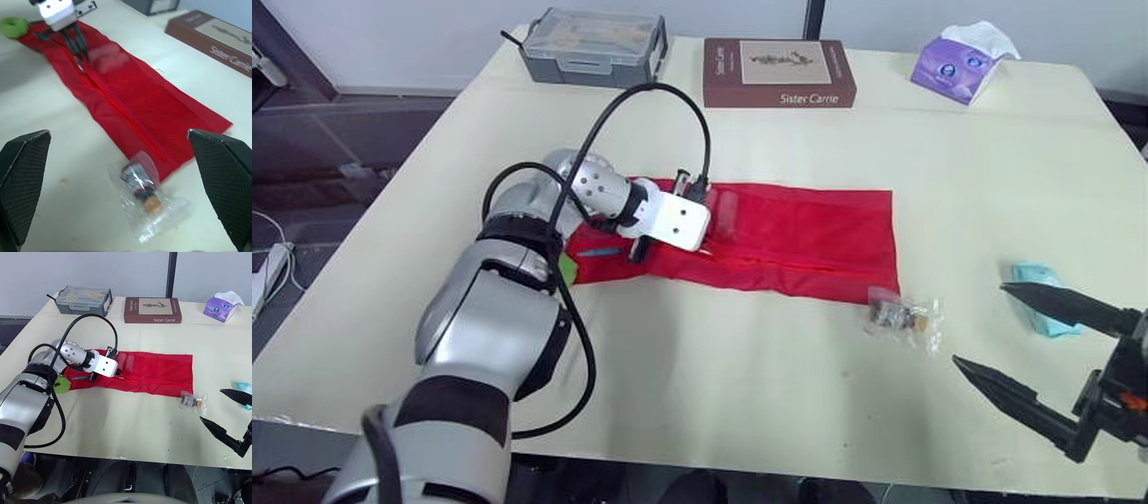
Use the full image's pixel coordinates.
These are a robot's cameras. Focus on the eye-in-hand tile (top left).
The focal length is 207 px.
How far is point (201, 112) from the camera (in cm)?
36.0
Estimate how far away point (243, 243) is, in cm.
6.5
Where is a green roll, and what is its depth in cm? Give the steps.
Location: (11, 25)
Opposite edges: (1, 28), (28, 28)
Apparent size = 28 - 1 = 27 px
Physical size ≈ 5.7 cm
Distance = focal length · physical size / apparent size = 207 · 5.7 / 27 = 43.7 cm
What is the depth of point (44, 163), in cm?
9.4
